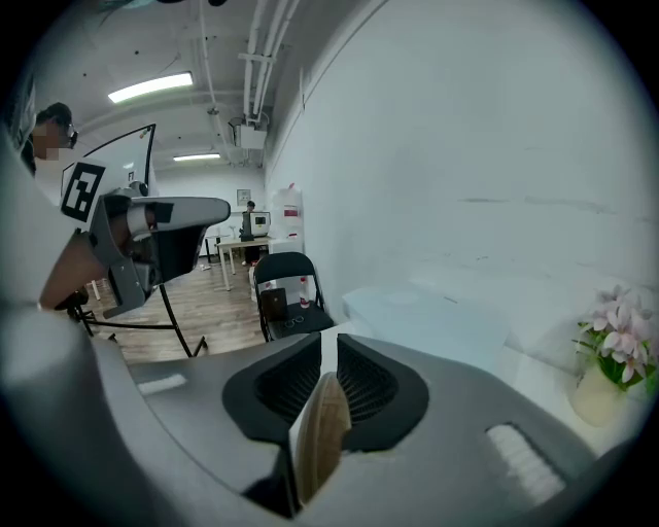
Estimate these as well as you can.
- the spot at [229, 190] camera depth: 380 cm
- range to the spot at [232, 130]: 201 cm
- the spot at [244, 322] distance from viewpoint: 138 cm
- the spot at [340, 222] vs the spot at [314, 244] closest: the spot at [340, 222]
- camera-to-spot at [308, 273] distance: 112 cm
- the spot at [229, 190] → the spot at [340, 222] length: 459 cm
- the spot at [285, 266] depth value: 106 cm
